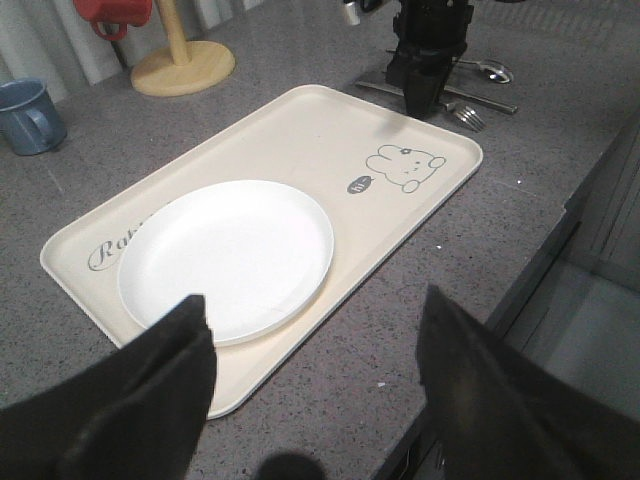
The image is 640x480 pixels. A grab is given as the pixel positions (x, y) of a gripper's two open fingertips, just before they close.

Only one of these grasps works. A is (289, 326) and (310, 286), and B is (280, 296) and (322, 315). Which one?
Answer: B

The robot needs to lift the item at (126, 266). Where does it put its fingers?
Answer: [[302, 228], [337, 216]]

